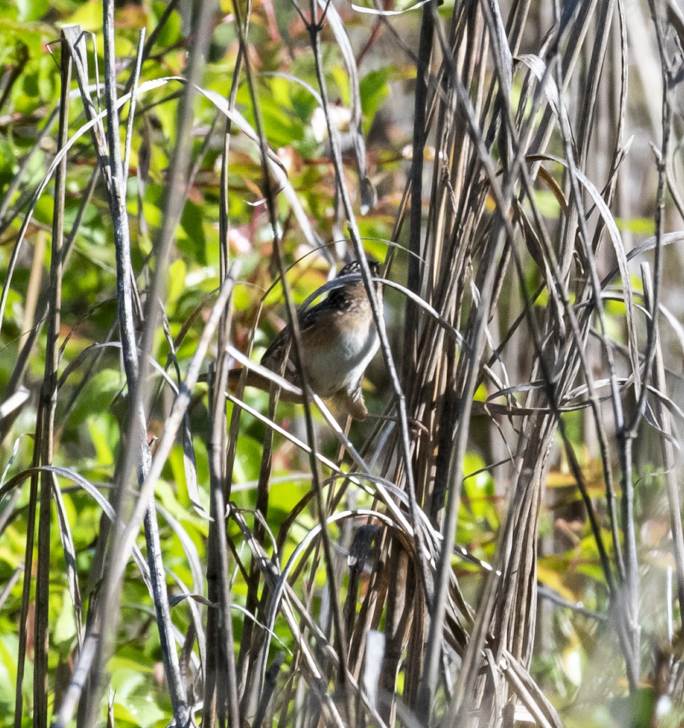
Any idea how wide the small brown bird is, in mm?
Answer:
56
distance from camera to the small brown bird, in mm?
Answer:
626
